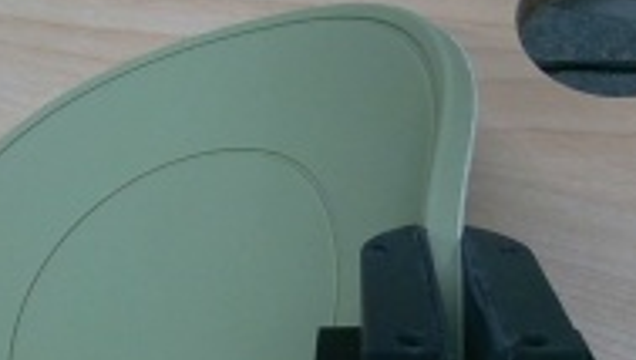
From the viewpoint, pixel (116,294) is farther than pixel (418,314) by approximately 8.8 centimeters.
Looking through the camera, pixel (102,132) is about 19.3 centimeters away.
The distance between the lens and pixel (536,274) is 9.1 centimeters.
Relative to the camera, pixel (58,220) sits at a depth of 18.4 centimeters.
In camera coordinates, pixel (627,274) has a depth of 14.9 centimeters.
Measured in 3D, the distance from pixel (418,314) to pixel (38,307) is 12.0 centimeters.
